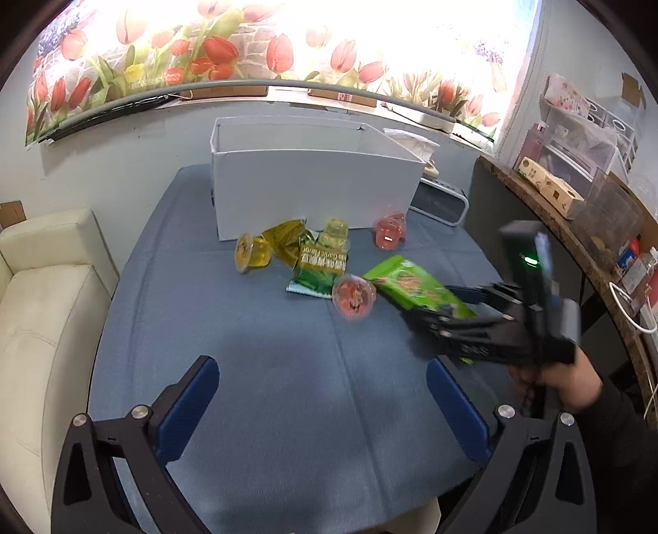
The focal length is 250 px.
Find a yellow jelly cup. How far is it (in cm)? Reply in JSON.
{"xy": [246, 253], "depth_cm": 26.2}
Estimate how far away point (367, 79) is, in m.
0.457
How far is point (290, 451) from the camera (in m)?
0.163
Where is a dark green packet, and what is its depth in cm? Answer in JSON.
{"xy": [321, 267], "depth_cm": 27.2}
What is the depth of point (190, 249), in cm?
28.4
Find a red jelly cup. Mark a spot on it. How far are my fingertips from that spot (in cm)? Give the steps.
Where the fingertips would meet: at (324, 349), depth ≈ 13.1 cm
Red jelly cup: at (353, 296), depth ≈ 25.4 cm
Forward = object depth − fingertip depth = 25.4 − 13.1 = 12.3 cm
Right of the fingertips ≈ 2.9 cm
Down from the fingertips ≈ -2.2 cm
Straight-line distance = √(forward² + right² + down²) = √(12.3² + 2.9² + (-2.2)²) = 12.8 cm
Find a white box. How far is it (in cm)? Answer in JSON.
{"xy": [312, 192], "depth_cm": 30.0}
